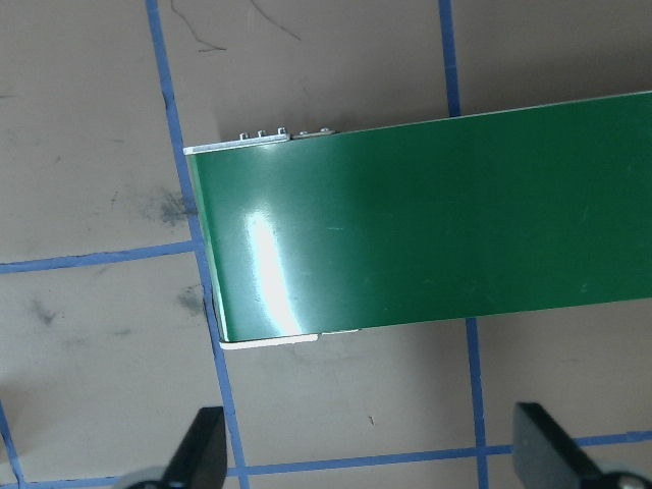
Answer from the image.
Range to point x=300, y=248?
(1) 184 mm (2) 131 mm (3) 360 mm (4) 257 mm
3

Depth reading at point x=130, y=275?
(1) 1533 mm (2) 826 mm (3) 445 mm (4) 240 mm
3

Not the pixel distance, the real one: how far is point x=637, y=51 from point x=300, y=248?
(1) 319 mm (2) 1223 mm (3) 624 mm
1

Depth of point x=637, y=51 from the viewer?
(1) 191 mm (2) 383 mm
2

